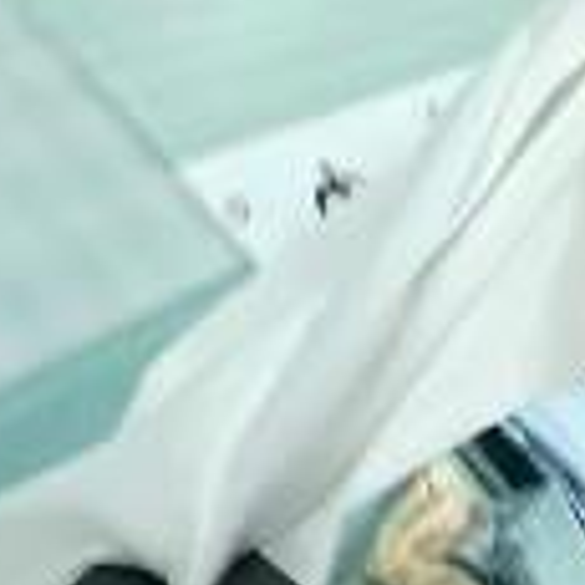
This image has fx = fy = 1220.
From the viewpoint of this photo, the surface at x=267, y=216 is 106cm away.
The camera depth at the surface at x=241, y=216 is 105cm.
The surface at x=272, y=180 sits 109cm from the camera.
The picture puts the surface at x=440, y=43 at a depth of 145cm.
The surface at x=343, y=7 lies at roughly 138cm from the camera.
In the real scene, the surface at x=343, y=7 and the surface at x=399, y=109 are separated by 16cm, point to point.
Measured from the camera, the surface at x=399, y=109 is 129cm away.
